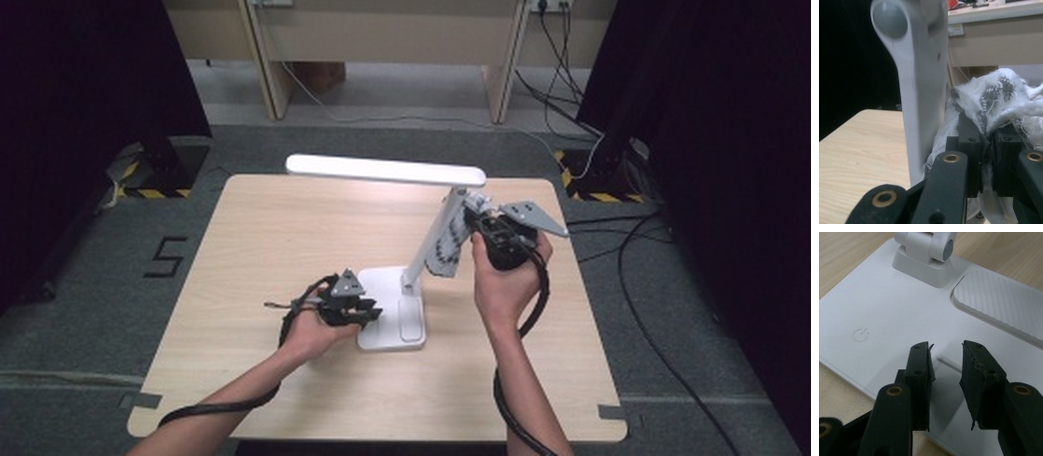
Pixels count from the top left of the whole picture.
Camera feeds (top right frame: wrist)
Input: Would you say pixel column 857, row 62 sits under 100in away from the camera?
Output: yep
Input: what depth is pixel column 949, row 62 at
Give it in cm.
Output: ~175cm
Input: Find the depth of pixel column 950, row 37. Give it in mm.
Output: ~1599mm
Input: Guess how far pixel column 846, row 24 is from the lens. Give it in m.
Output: ~1.22m
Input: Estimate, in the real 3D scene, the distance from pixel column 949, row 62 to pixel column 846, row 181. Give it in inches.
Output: ~58in
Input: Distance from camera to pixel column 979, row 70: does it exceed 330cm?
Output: nope
